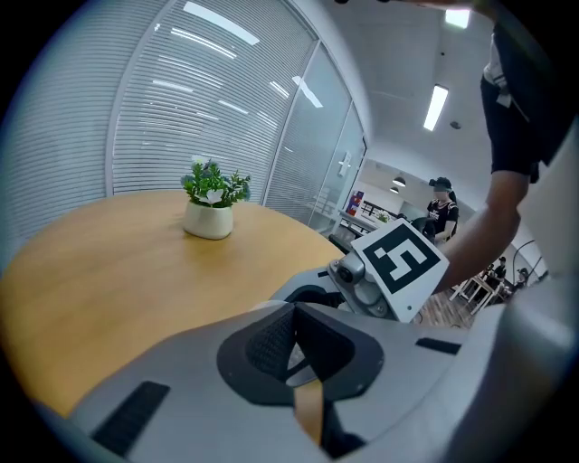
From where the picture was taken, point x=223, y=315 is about 0.16 m away.
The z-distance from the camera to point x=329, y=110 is 1.27 m.
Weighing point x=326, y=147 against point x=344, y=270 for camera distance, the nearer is point x=344, y=270.
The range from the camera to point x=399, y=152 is 2.57 m.
